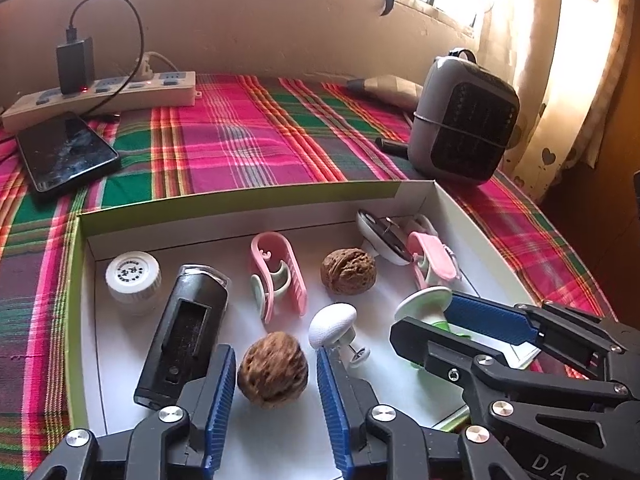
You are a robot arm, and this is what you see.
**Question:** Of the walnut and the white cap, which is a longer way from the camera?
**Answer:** The white cap.

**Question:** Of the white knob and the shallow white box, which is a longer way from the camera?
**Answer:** The shallow white box.

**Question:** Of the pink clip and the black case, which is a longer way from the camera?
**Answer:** The pink clip.

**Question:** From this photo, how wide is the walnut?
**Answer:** About 27 mm.

